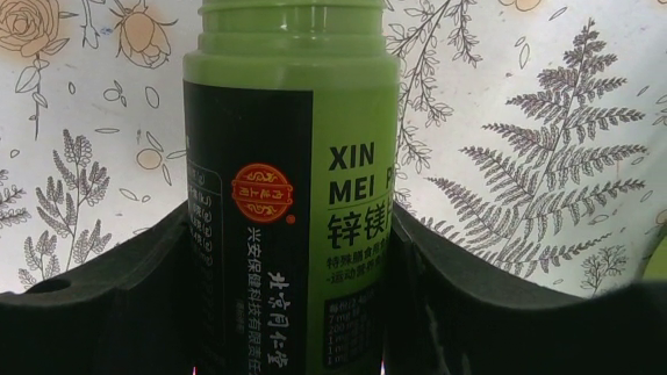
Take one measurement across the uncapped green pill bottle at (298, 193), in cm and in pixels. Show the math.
Actual size ≈ 4.4 cm
Endpoints: (188, 193), (392, 193)
Size in the image = 392 - 188 = 204 px
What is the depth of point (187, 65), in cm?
9.4
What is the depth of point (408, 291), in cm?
8.8
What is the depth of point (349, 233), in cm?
9.2
